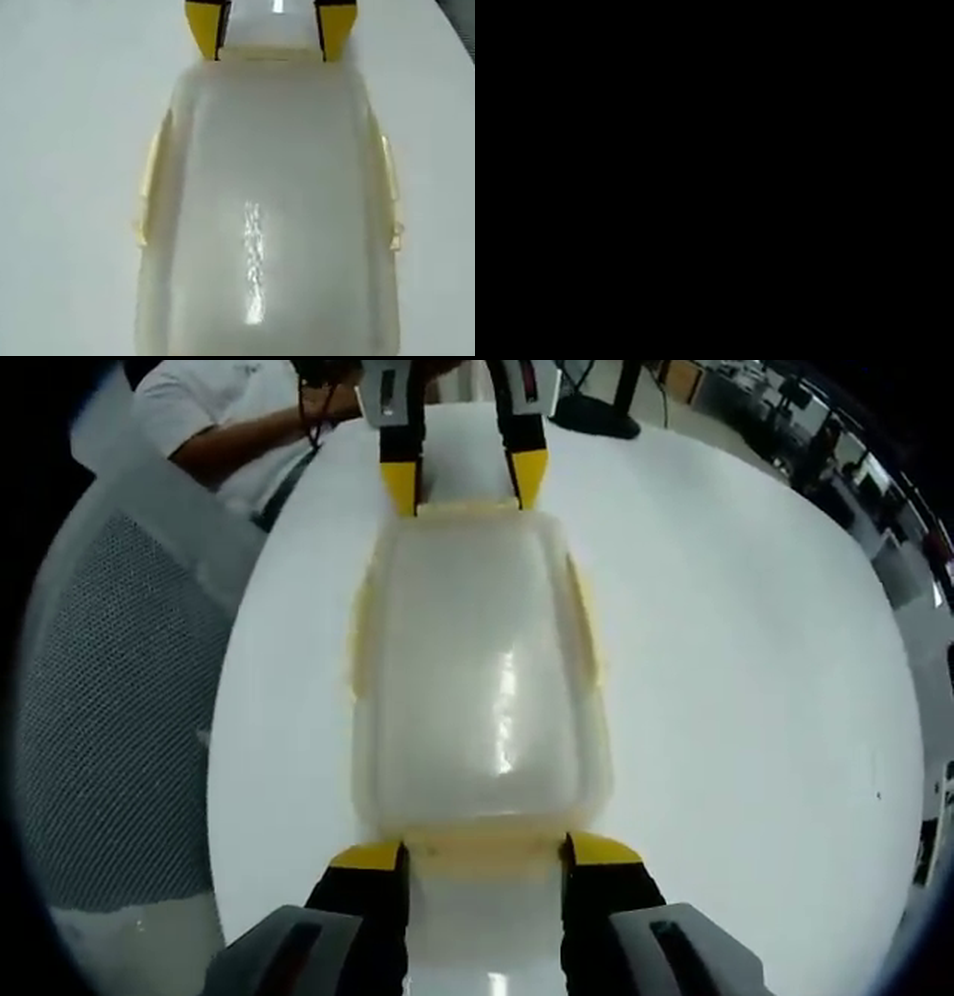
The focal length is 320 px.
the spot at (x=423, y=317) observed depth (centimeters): 11.4
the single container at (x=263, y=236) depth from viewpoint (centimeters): 14.6
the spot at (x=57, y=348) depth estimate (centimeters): 12.8
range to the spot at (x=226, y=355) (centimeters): 11.7
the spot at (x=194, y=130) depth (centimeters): 17.5
